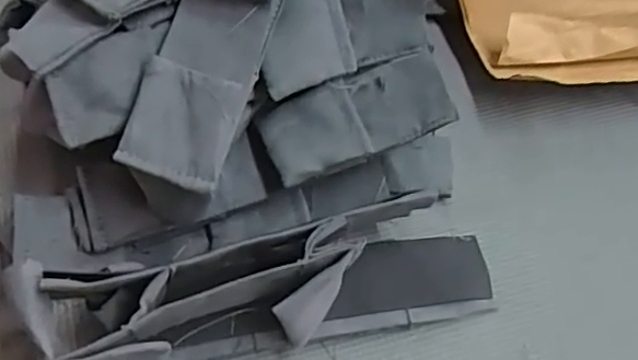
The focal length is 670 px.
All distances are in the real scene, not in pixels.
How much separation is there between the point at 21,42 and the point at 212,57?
0.289ft

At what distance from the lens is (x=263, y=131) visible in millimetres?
343

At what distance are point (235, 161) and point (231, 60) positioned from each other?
61 millimetres

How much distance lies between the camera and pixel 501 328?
35.4 centimetres

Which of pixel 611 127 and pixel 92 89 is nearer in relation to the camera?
pixel 92 89

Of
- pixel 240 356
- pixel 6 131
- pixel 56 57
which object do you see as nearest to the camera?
pixel 56 57

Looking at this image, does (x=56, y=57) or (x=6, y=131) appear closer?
(x=56, y=57)

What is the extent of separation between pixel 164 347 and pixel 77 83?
12.6 cm

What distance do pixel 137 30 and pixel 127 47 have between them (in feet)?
0.035

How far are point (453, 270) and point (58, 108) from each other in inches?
8.45

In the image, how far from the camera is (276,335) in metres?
0.326

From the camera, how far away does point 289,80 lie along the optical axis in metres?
0.330

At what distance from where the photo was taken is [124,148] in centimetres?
29.4

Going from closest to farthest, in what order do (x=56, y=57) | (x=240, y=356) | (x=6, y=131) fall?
(x=56, y=57), (x=240, y=356), (x=6, y=131)

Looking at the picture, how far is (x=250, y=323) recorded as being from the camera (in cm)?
33.1

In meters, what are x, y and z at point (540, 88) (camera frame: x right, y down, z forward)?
(0.144, -0.060, 0.437)

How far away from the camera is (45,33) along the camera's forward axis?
30.8 centimetres

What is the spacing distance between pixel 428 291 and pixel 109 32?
0.667 ft

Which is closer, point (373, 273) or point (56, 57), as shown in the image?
point (56, 57)

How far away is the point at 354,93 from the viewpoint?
0.356 metres

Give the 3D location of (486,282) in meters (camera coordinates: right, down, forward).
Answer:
(0.091, 0.056, 0.363)

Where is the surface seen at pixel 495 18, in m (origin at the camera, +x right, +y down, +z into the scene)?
(0.119, -0.109, 0.452)

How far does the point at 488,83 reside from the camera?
1.421 feet
